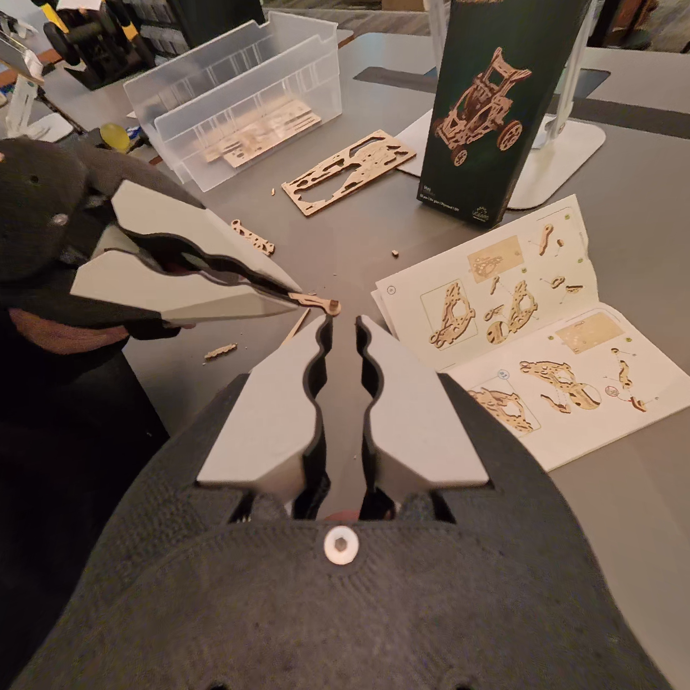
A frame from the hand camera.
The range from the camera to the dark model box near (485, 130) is 24.6 cm.
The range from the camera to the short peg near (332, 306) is 15.4 cm.
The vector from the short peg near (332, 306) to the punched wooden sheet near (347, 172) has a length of 32.7 cm.
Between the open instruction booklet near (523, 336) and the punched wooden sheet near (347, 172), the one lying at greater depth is the punched wooden sheet.
